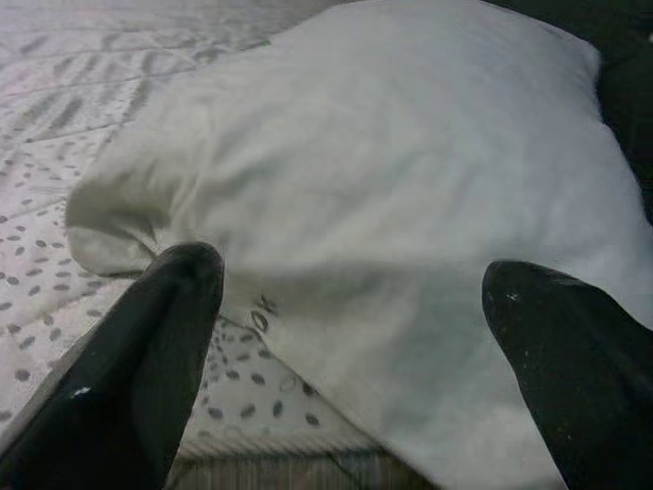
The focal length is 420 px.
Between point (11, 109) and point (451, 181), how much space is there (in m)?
0.446

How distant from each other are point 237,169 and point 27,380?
0.154 m

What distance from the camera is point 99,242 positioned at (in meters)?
0.268

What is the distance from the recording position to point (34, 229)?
295 millimetres

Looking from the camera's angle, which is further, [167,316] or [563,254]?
[563,254]

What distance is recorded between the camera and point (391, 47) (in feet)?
0.803

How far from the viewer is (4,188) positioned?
1.053 ft

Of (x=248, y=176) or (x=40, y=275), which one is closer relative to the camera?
(x=248, y=176)

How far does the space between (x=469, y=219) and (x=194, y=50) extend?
2.004 feet

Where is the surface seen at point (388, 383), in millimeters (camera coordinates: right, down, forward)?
(25, 62, 187)

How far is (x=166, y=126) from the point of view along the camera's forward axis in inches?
9.07

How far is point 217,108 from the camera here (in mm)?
223

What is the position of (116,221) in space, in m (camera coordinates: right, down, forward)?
(-0.134, -0.015, 0.258)

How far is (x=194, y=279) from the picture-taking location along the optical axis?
0.080 meters

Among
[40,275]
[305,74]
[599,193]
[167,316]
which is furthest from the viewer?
[40,275]

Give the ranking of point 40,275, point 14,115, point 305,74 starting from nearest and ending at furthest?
point 305,74, point 40,275, point 14,115

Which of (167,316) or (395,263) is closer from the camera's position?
(167,316)

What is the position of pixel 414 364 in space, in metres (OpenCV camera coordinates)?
(0.036, 0.052, 0.180)

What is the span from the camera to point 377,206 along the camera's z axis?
0.607ft

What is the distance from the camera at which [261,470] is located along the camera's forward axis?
20.9 centimetres

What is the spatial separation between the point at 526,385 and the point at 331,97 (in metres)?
0.170

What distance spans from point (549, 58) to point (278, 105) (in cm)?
21.1

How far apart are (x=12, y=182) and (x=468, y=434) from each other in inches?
14.56
